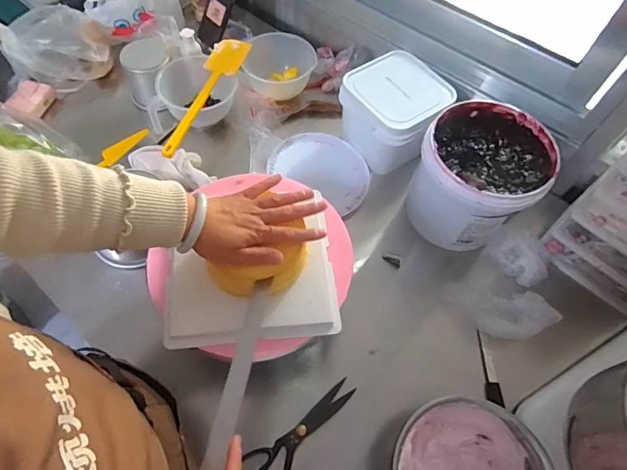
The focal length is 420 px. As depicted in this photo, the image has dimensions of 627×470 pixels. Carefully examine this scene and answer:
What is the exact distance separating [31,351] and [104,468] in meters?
0.096

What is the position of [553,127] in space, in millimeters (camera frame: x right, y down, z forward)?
(432, -195, 779)

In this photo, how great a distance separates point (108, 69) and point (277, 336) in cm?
74.8

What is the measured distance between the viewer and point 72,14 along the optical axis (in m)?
0.875

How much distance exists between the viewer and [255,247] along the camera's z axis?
1.675 feet

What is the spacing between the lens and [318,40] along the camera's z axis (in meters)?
1.048

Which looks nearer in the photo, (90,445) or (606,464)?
(90,445)

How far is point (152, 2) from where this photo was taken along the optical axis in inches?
35.43

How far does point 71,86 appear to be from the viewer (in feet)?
2.928

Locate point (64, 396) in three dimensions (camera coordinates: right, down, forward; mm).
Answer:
(-172, 111, 283)

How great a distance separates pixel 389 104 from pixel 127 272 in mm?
543

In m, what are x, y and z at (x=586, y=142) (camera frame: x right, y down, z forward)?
(0.471, -0.160, 0.752)

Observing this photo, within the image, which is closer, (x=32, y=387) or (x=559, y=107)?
(x=32, y=387)

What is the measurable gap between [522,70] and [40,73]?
968mm

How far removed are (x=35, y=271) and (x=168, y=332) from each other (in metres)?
0.292

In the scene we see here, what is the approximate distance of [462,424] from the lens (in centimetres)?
57.5

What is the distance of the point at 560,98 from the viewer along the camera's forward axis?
2.520 feet

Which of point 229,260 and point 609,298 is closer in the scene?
point 229,260

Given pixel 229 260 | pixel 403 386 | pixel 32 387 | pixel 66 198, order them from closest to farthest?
pixel 32 387 → pixel 66 198 → pixel 229 260 → pixel 403 386

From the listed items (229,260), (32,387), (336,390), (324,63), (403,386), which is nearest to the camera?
(32,387)

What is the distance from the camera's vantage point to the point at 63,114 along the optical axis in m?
0.913

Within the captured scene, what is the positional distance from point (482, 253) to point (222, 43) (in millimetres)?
668

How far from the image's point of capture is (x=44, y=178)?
0.371m
